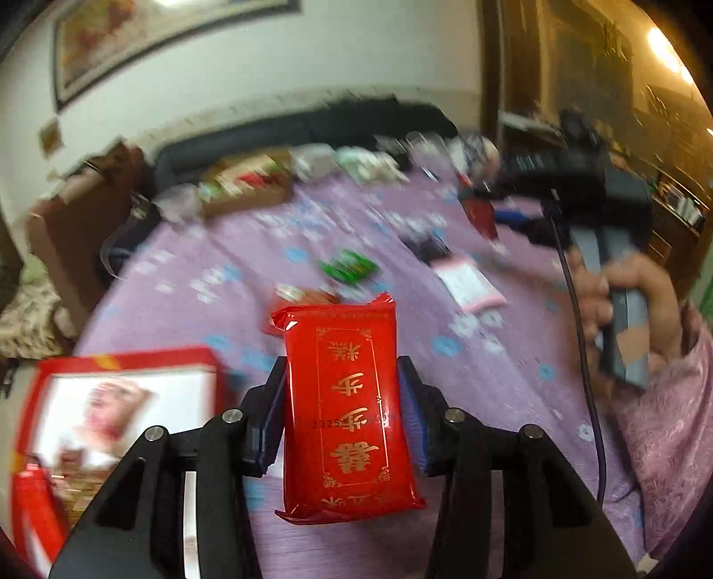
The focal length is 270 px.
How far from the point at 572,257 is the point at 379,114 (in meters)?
1.53

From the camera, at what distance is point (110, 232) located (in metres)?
1.01

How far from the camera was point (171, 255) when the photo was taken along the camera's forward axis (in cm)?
35.6

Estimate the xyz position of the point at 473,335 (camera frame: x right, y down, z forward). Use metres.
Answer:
(0.116, 0.038, 0.225)

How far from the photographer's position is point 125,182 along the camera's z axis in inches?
42.90

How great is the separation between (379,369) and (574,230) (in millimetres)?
183

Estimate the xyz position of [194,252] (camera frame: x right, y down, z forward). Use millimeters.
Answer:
(-216, -58, 358)

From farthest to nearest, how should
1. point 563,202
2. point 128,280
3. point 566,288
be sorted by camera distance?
point 128,280, point 566,288, point 563,202

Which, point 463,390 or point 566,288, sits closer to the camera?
point 463,390

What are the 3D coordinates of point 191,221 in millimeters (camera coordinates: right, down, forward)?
(-247, -116, 392)

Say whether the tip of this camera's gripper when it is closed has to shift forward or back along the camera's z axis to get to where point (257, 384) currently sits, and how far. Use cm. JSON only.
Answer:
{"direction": "forward", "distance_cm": 7.1}

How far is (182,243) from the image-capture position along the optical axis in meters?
0.38

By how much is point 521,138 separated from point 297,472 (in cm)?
159.5

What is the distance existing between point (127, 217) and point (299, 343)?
1621 millimetres

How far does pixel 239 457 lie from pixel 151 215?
1558 mm

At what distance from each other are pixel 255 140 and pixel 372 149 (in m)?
0.63

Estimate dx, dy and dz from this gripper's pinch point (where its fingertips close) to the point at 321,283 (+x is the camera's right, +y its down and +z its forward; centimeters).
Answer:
(-2.2, -4.4, 16.0)

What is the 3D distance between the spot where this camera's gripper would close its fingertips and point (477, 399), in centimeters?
12.2

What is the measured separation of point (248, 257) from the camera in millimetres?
335

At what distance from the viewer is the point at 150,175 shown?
4.053 feet

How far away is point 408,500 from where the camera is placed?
0.254 feet

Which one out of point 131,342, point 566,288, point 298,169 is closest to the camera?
point 131,342

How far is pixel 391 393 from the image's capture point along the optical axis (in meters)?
0.10

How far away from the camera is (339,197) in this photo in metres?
0.46

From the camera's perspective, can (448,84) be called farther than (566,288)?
Yes

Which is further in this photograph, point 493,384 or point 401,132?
point 401,132

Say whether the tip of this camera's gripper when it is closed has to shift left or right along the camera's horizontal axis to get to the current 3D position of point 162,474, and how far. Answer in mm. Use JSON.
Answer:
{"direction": "left", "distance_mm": 48}
